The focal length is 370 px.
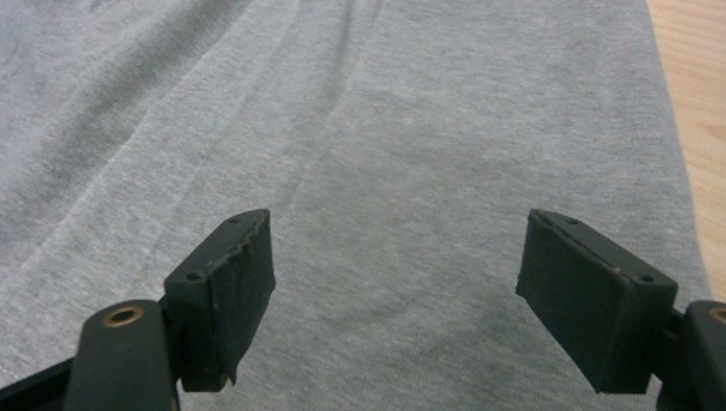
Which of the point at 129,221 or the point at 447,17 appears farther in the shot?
the point at 447,17

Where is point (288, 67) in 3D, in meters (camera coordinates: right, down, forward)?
(-0.037, -0.068, 0.184)

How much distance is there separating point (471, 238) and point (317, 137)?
0.076 m

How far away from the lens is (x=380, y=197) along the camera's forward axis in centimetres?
14.4

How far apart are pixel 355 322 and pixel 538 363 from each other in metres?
0.057

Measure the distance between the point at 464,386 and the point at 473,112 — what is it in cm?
10.9

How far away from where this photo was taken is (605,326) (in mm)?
69

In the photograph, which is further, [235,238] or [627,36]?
[627,36]

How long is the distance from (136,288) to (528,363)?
0.437ft

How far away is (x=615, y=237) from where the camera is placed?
12.9 centimetres

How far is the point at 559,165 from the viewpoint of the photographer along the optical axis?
146mm

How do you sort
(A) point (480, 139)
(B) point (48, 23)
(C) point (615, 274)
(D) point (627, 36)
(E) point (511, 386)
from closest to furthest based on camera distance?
(C) point (615, 274)
(E) point (511, 386)
(A) point (480, 139)
(D) point (627, 36)
(B) point (48, 23)

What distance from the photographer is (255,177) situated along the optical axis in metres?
0.152

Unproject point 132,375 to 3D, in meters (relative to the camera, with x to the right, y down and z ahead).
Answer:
(-0.030, 0.023, 0.049)

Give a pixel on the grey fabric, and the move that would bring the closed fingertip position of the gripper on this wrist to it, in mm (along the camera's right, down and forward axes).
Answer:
(386, 129), offset (1, -39, 48)

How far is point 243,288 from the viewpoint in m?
0.078

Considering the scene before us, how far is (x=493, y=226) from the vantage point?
13.5 cm

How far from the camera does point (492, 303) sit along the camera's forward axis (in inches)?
4.79
